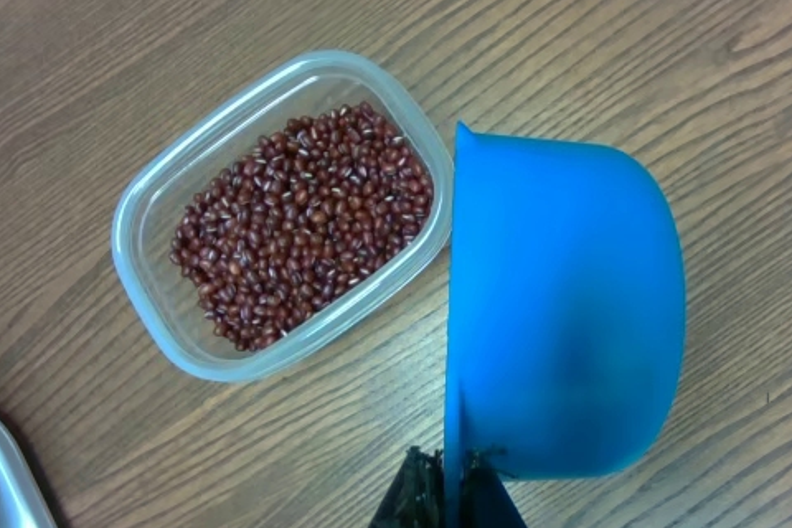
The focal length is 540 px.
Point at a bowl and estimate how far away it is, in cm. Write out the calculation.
Position in the image: (327, 78)
Endpoints: (142, 321), (425, 115)
Size in pixels = √((425 − 142)² + (321 − 115)²) = 350 px
Actual size ≈ 16.1 cm
Distance from the camera = focal length × actual size / size in pixels = 540 × 16.1 / 350 = 24.8 cm
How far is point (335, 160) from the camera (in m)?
0.272
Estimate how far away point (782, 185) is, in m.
0.286
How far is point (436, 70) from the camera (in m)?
0.316
